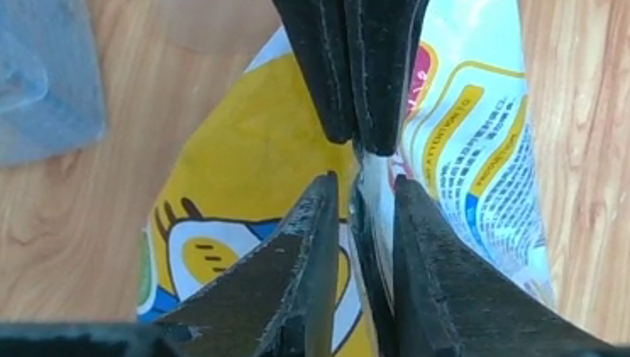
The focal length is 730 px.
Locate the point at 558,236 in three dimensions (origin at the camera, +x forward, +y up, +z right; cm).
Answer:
(40.8, -3.2, 13.8)

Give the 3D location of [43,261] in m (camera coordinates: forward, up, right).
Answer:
(0.424, -0.045, -0.149)

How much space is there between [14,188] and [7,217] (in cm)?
1.6

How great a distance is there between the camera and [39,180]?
429mm

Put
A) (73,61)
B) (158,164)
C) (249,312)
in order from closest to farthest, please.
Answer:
(249,312), (73,61), (158,164)

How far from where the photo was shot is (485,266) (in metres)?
0.099

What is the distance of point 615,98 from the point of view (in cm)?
41.4

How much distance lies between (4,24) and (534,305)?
0.303 metres

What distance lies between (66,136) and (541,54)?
0.890 feet

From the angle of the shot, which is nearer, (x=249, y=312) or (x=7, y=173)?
(x=249, y=312)

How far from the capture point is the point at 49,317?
1.381 ft

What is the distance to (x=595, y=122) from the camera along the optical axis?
41.3cm

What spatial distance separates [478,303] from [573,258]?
34.6cm

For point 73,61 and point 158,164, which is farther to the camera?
point 158,164

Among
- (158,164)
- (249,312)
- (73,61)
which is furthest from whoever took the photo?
(158,164)

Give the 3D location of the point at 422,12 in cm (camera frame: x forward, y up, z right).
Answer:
(11.2, 2.6, 1.7)

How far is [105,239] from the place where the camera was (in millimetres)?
423

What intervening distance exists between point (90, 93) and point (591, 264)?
294 millimetres

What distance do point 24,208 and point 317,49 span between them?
0.351 m

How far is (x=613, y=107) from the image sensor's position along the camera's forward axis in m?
0.413

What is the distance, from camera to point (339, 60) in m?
0.122

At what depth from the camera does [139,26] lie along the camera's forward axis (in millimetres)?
434
